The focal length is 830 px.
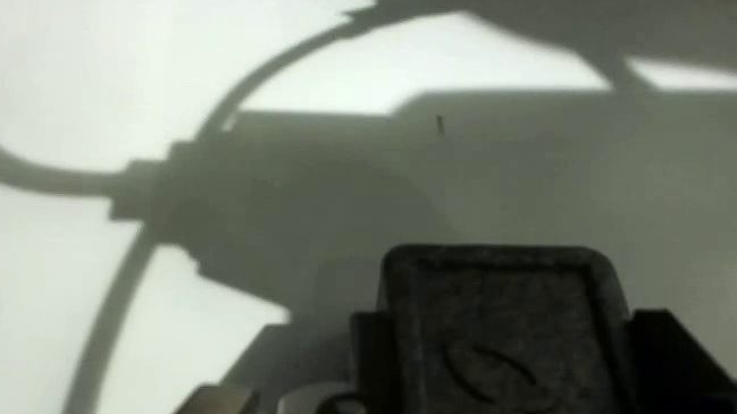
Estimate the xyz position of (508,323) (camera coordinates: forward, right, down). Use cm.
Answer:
(15.7, 2.7, 2.2)

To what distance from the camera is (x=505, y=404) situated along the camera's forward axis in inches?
5.63

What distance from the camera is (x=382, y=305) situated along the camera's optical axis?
16.2 centimetres

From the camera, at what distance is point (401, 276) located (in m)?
0.163

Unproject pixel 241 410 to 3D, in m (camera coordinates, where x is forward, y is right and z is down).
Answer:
(0.117, -0.018, 0.029)

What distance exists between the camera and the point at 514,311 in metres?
0.159

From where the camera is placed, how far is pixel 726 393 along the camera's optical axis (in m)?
0.128

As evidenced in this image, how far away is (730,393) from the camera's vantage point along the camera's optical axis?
0.128 m

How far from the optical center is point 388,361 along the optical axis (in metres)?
0.137

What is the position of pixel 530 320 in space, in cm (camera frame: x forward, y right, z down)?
(15.8, 3.1, 2.2)

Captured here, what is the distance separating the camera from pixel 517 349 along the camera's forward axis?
15.2 centimetres

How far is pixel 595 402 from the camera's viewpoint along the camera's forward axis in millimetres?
146
